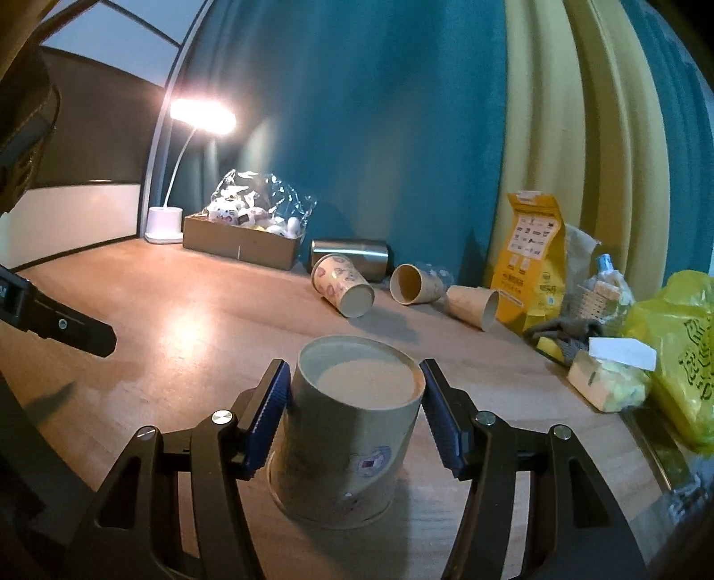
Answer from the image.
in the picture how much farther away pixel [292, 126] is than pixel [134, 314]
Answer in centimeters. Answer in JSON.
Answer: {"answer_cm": 29.6}
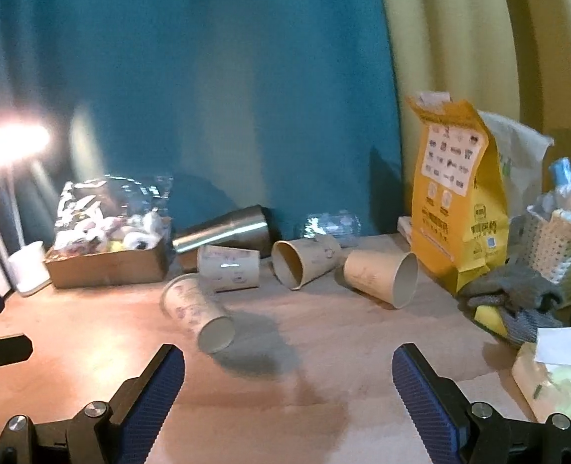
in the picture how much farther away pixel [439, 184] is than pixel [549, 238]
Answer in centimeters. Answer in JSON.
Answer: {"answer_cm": 9.7}
